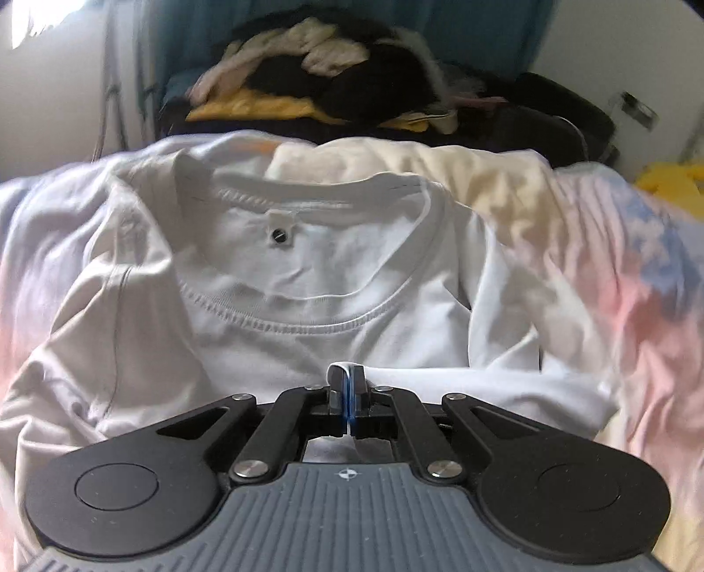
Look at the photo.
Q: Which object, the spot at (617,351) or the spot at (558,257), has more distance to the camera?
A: the spot at (558,257)
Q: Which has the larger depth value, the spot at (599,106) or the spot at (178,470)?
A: the spot at (599,106)
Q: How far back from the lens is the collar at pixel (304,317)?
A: about 169 mm
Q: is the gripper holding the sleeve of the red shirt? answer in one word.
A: white
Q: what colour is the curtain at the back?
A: dark teal blue
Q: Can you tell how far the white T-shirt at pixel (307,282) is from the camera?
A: about 183 mm
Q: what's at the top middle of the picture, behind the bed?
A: it's a pile of clothes or fabric, mostly black, beige and yellow.
